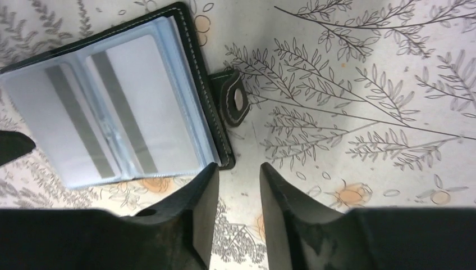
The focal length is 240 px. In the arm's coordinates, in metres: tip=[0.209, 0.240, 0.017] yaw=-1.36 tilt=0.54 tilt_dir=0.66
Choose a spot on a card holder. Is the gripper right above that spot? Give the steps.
Card holder: at (111, 95)
Going straight down, the gripper lands at: (244, 157)
Error right in the image: about -0.089 m
Error up in the image: about 0.039 m
Image right, in the arm's axes = (cos(yaw), sin(yaw)) = (cos(-1.36), sin(-1.36)) = (0.209, -0.978)
Image up, in the arm's axes = (-sin(yaw), cos(yaw)) = (0.978, 0.209)
Move = error right * image right + error up * image up = -0.089 * (0.209, -0.978) + 0.039 * (0.978, 0.209) = (0.020, 0.095) m
New position = tip + move = (0.209, 0.240) + (0.020, 0.095) = (0.229, 0.335) m
Distance to move = sqrt(0.020^2 + 0.095^2) = 0.097 m
Lined up (within 0.02 m)? 0.097 >= 0.02, so no
